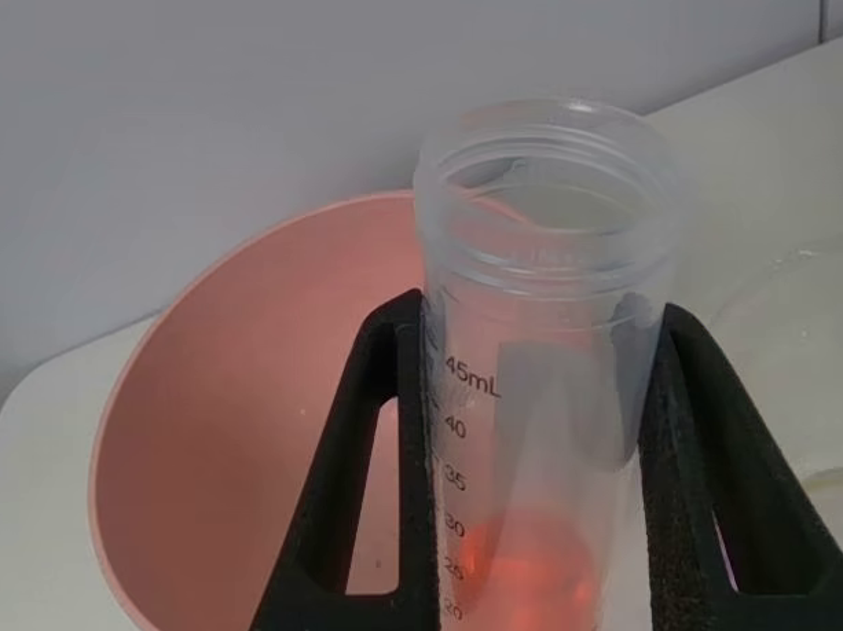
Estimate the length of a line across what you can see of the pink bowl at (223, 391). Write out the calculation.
Real size ≈ 13.5 cm
Edge pixels: (129, 614), (332, 205)
Apparent size = √((332 - 129)² + (614 - 205)²) = 457 px
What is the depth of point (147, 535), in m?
0.254
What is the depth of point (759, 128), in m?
0.349
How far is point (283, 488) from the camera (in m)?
0.302
